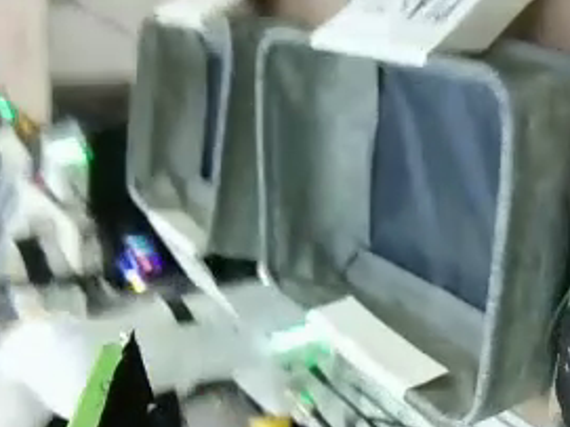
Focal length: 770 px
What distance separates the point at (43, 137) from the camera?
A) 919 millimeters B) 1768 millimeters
B
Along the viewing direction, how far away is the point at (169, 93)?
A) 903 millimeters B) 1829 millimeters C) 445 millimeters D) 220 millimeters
A
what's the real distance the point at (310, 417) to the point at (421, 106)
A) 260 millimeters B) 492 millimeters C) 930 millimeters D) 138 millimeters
B
